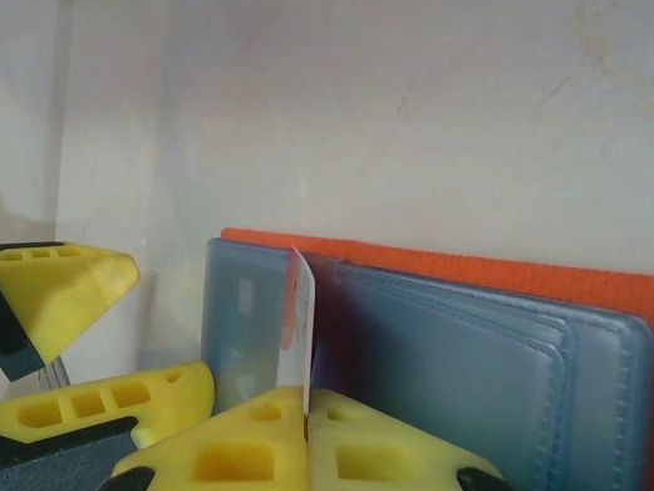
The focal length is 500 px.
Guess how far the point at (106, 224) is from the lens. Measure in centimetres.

34.5 cm.

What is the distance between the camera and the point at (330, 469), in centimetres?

6.5 cm.

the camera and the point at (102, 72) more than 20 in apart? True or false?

False.

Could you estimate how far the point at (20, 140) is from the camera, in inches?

22.3 in.

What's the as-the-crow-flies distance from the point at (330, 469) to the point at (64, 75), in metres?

0.658 m.

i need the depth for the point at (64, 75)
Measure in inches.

23.0 in.

